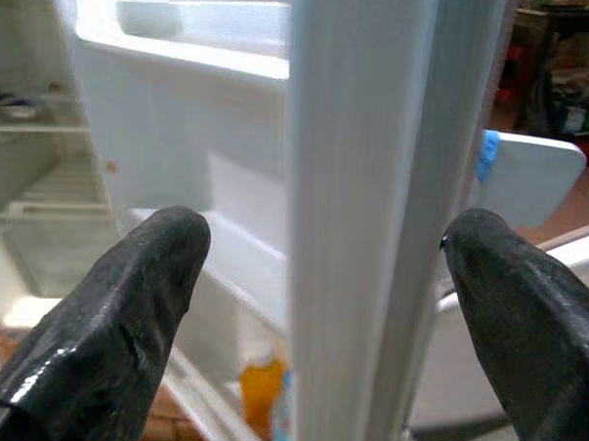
Along the camera's viewing axis, the surface at [283, 422] is 43 cm out.
Along the camera's viewing axis, the surface at [72, 36] is 40 cm out.
Along the camera's viewing axis, the surface at [353, 325] is 28 cm out.
Along the camera's viewing axis, the surface at [311, 367] is 28 cm out.
